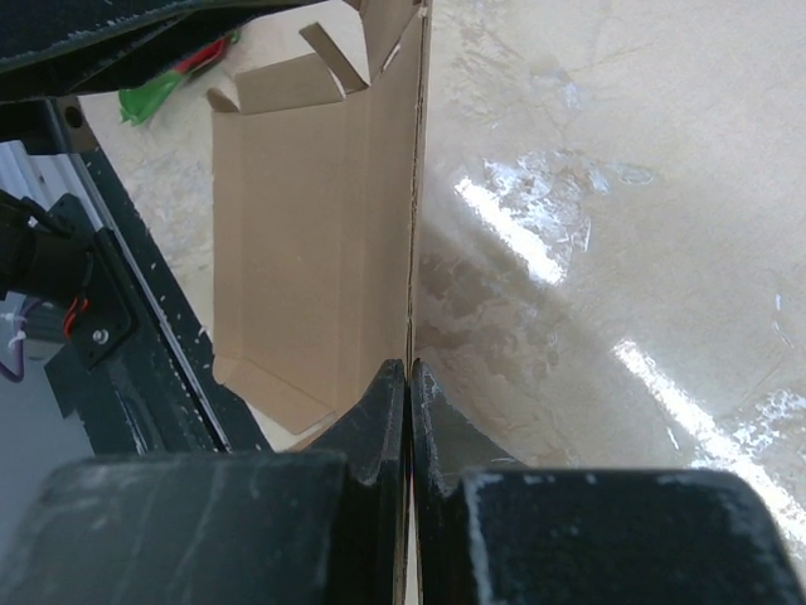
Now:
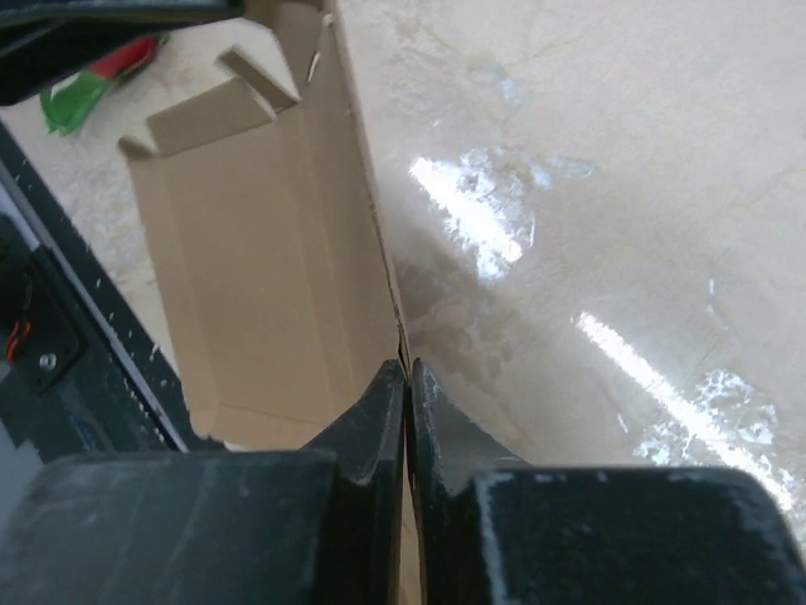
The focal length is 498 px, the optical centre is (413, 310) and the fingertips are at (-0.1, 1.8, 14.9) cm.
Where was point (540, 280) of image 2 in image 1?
[593, 286]
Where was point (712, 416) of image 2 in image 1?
[772, 439]
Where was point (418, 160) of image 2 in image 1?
[474, 161]
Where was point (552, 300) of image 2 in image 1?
[604, 307]
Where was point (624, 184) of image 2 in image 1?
[686, 193]
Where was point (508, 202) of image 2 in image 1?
[563, 206]
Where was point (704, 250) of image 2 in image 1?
[771, 264]
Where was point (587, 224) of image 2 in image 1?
[645, 232]
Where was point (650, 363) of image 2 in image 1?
[706, 379]
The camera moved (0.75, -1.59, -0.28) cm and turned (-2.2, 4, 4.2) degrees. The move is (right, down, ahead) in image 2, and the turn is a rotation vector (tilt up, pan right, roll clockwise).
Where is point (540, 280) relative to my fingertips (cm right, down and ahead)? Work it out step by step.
Same point in image 1: (593, 286)
Lens distortion: small
Without the rotation = (593, 286) rotated by (2.2, -4, -4.2) degrees = (552, 256)
Disparity in y = 256 − 280 = -24 px
Pixels from centre = 256 − 310 = -54 px
Depth = (focal length × move down − pixels from centre × move ahead) ÷ disparity = (498 × (-1.59) − (-54) × (-0.28)) ÷ (-24) = (-791.82 − 15.12) ÷ (-24) = -806.94 ÷ (-24) = 33.6 cm
Right of the camera = (x − centre x) × depth ÷ focal length = (540 − 413) × 33.6 ÷ 498 = 8.6 cm
Down from the camera = (y − centre y) × depth ÷ focal length = (280 − 310) × 33.6 ÷ 498 = -2.0 cm
Offset = (right, down, depth) − fingertips = (8.6, -2.0, 33.6) − (-0.1, 1.8, 14.9) = (8.7, -3.8, 18.7) cm
Between the fingers? no
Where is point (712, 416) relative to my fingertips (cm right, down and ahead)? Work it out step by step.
Same point in image 1: (772, 439)
Lens distortion: small
Without the rotation = (772, 439) rotated by (2.2, -4, -4.2) degrees = (726, 389)
Disparity in y = 389 − 416 = -27 px
Pixels from centre = 389 − 310 = 79 px
Depth = (focal length × move down − pixels from centre × move ahead) ÷ disparity = (498 × (-1.59) − 79 × (-0.28)) ÷ (-27) = (-791.82 − (-22.12)) ÷ (-27) = -769.7 ÷ (-27) = 28.5 cm
Right of the camera ≈ 17.4 cm
Down from the camera ≈ 6.2 cm
Offset = (right, down, depth) − fingertips = (17.4, 6.2, 28.5) − (-0.1, 1.8, 14.9) = (17.5, 4.4, 13.6) cm
Between the fingers? no
